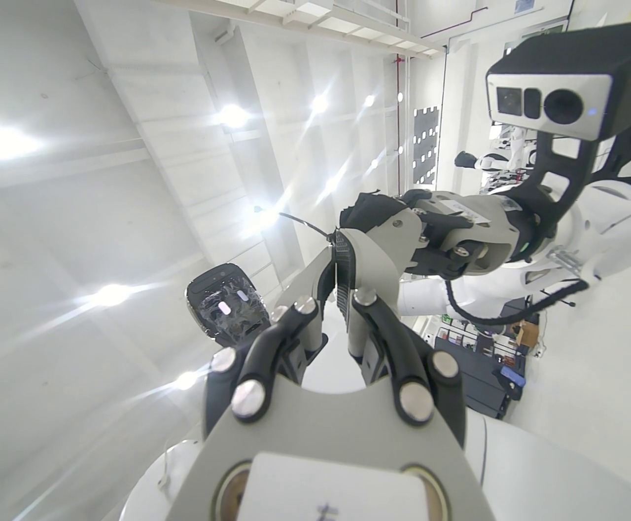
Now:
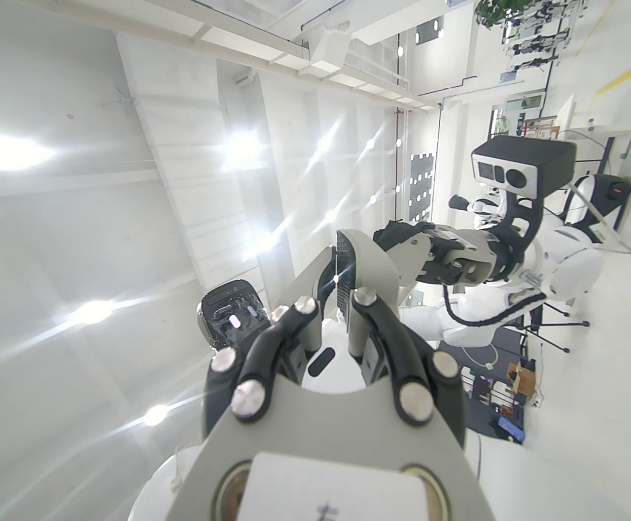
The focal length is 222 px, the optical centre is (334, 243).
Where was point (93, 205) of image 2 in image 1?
[89, 191]
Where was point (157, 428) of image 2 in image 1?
[189, 392]
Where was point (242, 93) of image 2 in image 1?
[223, 52]
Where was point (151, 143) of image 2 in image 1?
[134, 120]
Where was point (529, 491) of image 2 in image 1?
[535, 482]
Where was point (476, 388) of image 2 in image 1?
[480, 342]
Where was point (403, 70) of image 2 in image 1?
[402, 7]
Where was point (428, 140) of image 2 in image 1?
[433, 91]
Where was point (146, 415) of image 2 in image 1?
[177, 380]
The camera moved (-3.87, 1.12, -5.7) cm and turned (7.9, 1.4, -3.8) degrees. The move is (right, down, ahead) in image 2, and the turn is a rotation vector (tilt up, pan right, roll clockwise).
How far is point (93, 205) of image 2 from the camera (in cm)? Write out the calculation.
Match in image 1: (89, 191)
Lens distortion: small
Corrected for the turn = (89, 191) rotated by (-7.9, -1.4, 3.8) degrees = (87, 205)
Shift in x = 87 - 93 = -6 px, too small to triangulate
Estimated depth ≈ 340.9 cm
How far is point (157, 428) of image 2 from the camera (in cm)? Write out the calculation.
Match in image 1: (189, 392)
Lens distortion: small
Corrected for the turn = (189, 392) rotated by (-7.9, -1.4, 3.8) degrees = (152, 433)
Shift in x = 152 - 157 = -5 px, too small to triangulate
Estimated depth ≈ 403.0 cm
